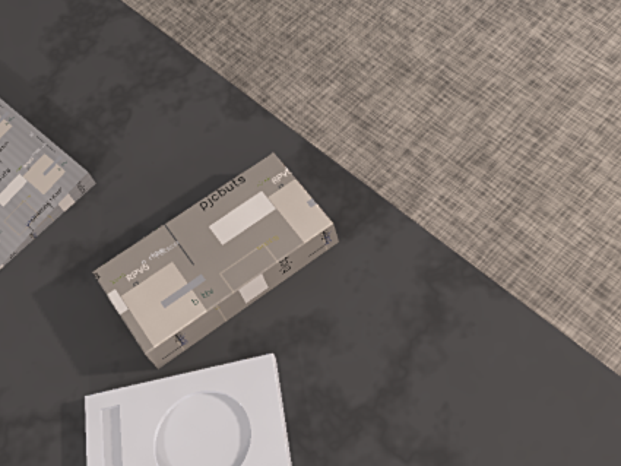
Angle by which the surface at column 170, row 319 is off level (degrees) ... 0
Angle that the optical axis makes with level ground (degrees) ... 61
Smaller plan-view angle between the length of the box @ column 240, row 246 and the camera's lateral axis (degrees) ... 35
